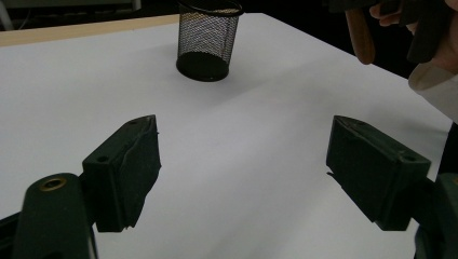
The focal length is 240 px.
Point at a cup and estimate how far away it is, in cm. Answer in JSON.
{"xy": [209, 16], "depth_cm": 28.2}
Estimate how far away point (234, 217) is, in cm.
19.9
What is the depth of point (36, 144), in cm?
21.4
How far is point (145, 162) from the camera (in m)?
0.088
